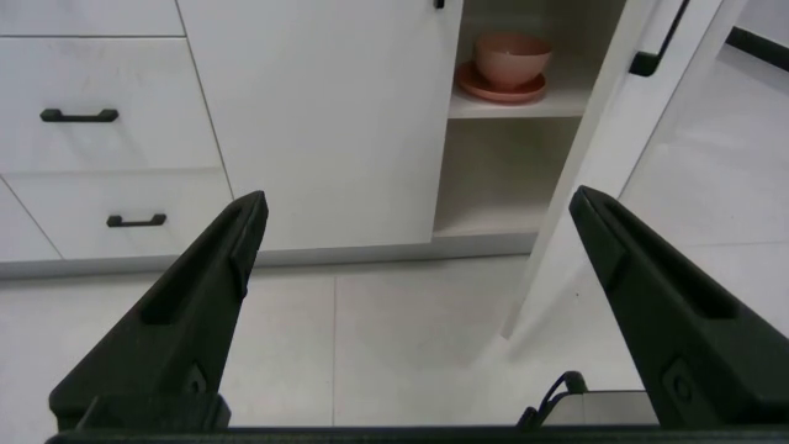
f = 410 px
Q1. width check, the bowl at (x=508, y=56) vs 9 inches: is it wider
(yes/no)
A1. No.

